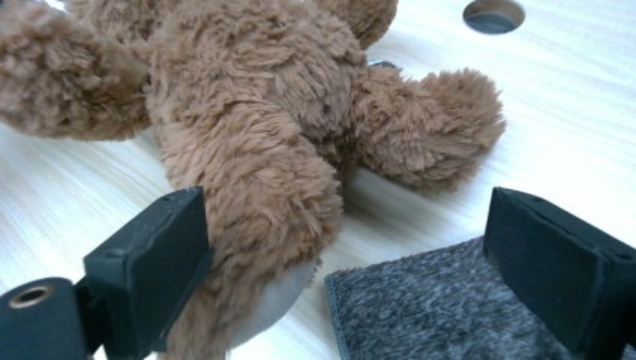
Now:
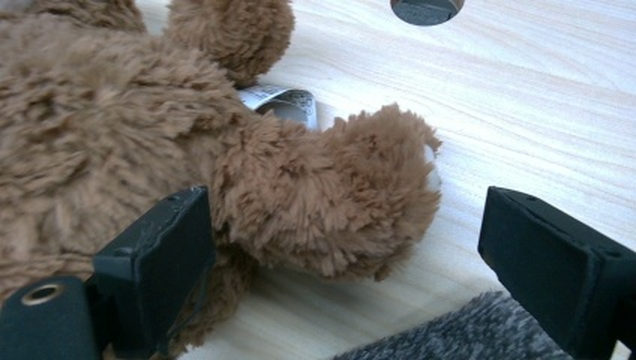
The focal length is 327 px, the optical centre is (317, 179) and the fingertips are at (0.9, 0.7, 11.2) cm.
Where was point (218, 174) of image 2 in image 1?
[355, 88]
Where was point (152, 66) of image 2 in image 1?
[318, 16]
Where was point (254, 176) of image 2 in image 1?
[377, 94]
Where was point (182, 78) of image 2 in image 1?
[334, 27]
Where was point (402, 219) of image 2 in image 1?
[479, 132]
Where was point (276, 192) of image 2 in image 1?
[394, 104]
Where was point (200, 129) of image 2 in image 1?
[345, 59]
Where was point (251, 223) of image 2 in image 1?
[376, 121]
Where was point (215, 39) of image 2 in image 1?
[342, 15]
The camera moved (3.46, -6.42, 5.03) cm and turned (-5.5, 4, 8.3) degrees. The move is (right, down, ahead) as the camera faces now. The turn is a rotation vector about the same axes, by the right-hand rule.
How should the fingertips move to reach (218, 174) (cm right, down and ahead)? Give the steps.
In image 1: (355, 88)
Lens distortion: small
Without the rotation = (355, 88) rotated by (5.5, -4, -8.3) degrees = (317, 51)
Shift in y = 51 − 174 = -123 px
Pixels from centre = 51 − 179 = -128 px
Depth = (focal length × move down − pixels from centre × move ahead) / shift = (327 × (-6.42) − (-128) × 5.03) / (-123) = (-2099.34 − (-643.84)) / (-123) = -1455.5 / (-123) = 11.8 cm
Right of the camera = (x − centre x) × depth / focal length = (218 − 317) × 11.8 / 327 = -3.6 cm
Down from the camera = (y − centre y) × depth / focal length = (174 − 179) × 11.8 / 327 = -0.2 cm
From the fingertips = (right, down, depth) − fingertips = (-3.6, -0.2, 11.8) − (0.9, 0.7, 11.2) = (-4.5, -0.9, 0.6) cm
Between the fingers? maybe
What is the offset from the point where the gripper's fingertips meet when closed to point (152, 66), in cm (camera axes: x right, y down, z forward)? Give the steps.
In image 1: (318, 16)
Lens distortion: small
Without the rotation = (318, 16) rotated by (5.5, -4, -8.3) degrees = (267, -23)
Shift in x = 267 − 152 = 115 px
Pixels from centre = 267 − 317 = -50 px
Depth = (focal length × move right − pixels from centre × move ahead) / shift = (327 × 3.46 − (-50) × 5.03) / 115 = (1131.42 − (-251.5)) / 115 = 1382.92 / 115 = 12.0 cm
Right of the camera = (x − centre x) × depth / focal length = (152 − 317) × 12.0 / 327 = -6.1 cm
Down from the camera = (y − centre y) × depth / focal length = (66 − 179) × 12.0 / 327 = -4.1 cm
From the fingertips = (right, down, depth) − fingertips = (-6.1, -4.1, 12.0) − (0.9, 0.7, 11.2) = (-7.0, -4.8, 0.8) cm
Between the fingers? no
